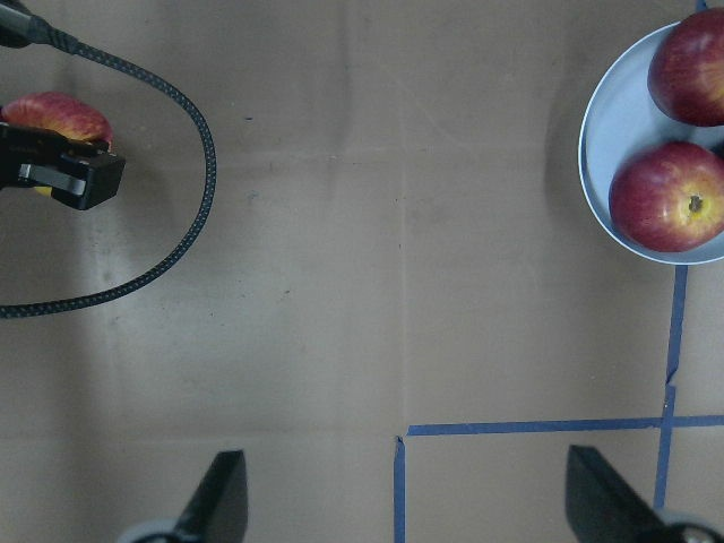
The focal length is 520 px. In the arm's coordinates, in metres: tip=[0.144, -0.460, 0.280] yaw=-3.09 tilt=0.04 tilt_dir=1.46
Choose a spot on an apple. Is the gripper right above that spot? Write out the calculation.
Apple: at (668, 191)
Where the gripper would land: (382, 297)
Offset right in the image ~ 0.195 m
Offset up in the image ~ 0.083 m
Image right, in the arm's axes = (cos(yaw), sin(yaw)) = (cos(-3.09), sin(-3.09)) = (-0.999, -0.052)
Image up, in the arm's axes = (-sin(yaw), cos(yaw)) = (0.052, -0.999)
Move = offset right * image right + offset up * image up = 0.195 * (-0.999, -0.052) + 0.083 * (0.052, -0.999) = (-0.190, -0.093) m
Goal = tip + move = (0.144, -0.460) + (-0.190, -0.093) = (-0.046, -0.553) m
Distance to move = sqrt((-0.190)**2 + (-0.093)**2) = 0.212 m
Lined up (within 0.02 m)? 0.212 >= 0.02, so no
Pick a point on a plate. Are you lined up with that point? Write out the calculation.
Plate: at (625, 123)
Where the gripper would land: (382, 297)
Offset right in the image ~ 0.190 m
Offset up in the image ~ 0.135 m
Image right, in the arm's axes = (cos(yaw), sin(yaw)) = (cos(-3.09), sin(-3.09)) = (-0.999, -0.052)
Image up, in the arm's axes = (-sin(yaw), cos(yaw)) = (0.052, -0.999)
Move = offset right * image right + offset up * image up = 0.190 * (-0.999, -0.052) + 0.135 * (0.052, -0.999) = (-0.183, -0.145) m
Goal = tip + move = (0.144, -0.460) + (-0.183, -0.145) = (-0.039, -0.605) m
Distance to move = sqrt((-0.183)**2 + (-0.145)**2) = 0.233 m
Lined up (within 0.02 m)? 0.233 >= 0.02, so no
